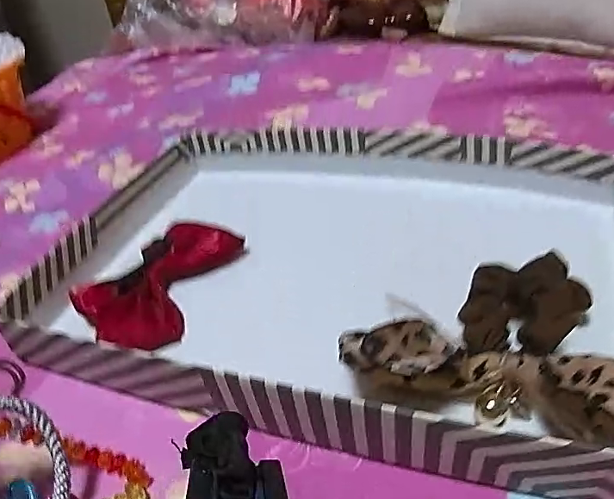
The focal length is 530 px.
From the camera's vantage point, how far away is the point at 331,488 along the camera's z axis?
189 mm

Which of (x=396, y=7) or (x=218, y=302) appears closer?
(x=218, y=302)

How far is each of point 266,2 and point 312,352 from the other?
869 mm

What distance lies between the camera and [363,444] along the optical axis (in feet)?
0.62

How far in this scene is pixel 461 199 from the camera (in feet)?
1.12

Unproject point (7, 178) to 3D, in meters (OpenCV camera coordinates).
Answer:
(-0.348, -0.096, 0.557)

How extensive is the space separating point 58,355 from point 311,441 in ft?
0.45

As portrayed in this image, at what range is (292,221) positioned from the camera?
350 mm

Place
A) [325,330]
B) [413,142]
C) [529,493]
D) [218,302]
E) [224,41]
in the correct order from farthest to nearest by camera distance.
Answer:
[224,41], [413,142], [218,302], [325,330], [529,493]

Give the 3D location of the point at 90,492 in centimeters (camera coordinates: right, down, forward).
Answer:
(-9.2, 10.3, 19.7)

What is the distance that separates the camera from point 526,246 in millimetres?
294

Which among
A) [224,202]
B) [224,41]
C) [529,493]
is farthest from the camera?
[224,41]

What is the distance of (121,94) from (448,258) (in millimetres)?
603

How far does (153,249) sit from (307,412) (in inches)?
6.28

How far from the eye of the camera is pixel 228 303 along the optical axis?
28.9 cm

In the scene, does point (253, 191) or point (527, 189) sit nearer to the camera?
point (527, 189)

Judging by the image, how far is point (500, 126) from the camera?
447mm

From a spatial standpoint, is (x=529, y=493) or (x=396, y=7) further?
(x=396, y=7)

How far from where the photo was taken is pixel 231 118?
549 mm

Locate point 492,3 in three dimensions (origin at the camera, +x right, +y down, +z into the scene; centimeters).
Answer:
(33.2, -43.6, 82.4)

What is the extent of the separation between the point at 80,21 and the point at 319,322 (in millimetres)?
1629

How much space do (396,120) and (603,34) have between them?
0.56 metres

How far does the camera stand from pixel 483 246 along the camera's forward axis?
29.9 centimetres
